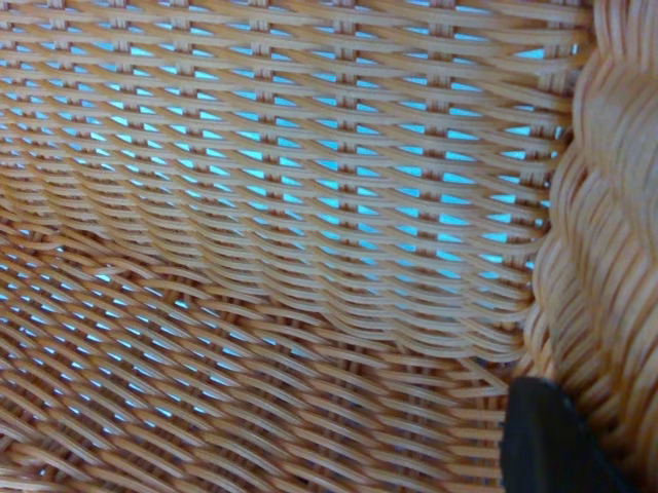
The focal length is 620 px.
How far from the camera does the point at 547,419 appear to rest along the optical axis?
10.5 cm

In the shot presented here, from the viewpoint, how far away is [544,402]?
0.364 feet

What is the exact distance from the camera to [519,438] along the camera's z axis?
0.108 meters

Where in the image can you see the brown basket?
(307, 204)

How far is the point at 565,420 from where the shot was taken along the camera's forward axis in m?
0.105

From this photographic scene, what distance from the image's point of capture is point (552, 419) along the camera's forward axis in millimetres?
105
